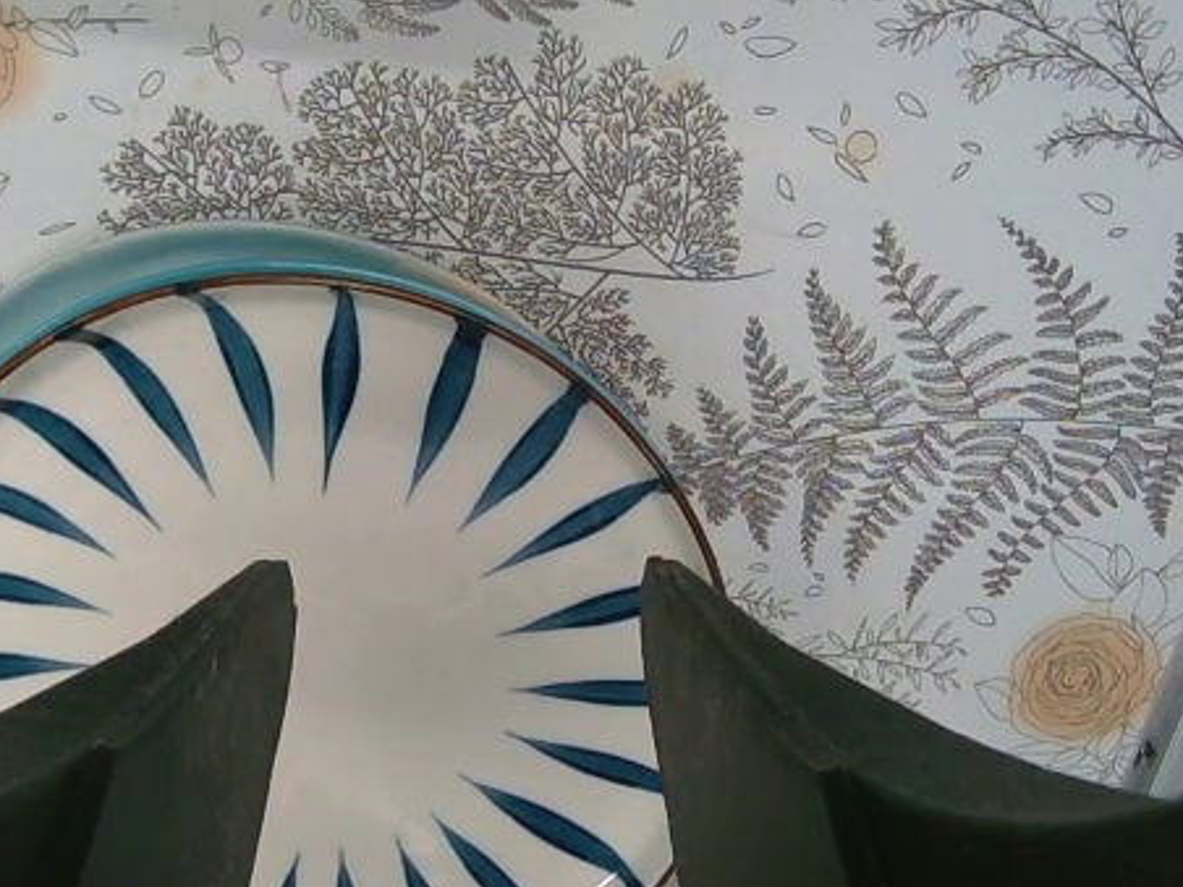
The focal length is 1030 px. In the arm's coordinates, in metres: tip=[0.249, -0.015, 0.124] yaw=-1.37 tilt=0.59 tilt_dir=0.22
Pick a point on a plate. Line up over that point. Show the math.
Plate: at (354, 419)
Spot straight below the gripper: (475, 430)
Error right in the image: about -0.027 m
Error up in the image: about 0.002 m
Image right, in the arm's axes = (cos(yaw), sin(yaw)) = (cos(-1.37), sin(-1.37)) = (0.199, -0.980)
Image up, in the arm's axes = (-sin(yaw), cos(yaw)) = (0.980, 0.199)
Move = error right * image right + error up * image up = -0.027 * (0.199, -0.980) + 0.002 * (0.980, 0.199) = (-0.003, 0.027) m
Target = tip + move = (0.249, -0.015) + (-0.003, 0.027) = (0.246, 0.012) m
Distance to move = sqrt((-0.003)^2 + 0.027^2) = 0.027 m
Already lined up (within 0.02 m)? 0.027 >= 0.02, so no
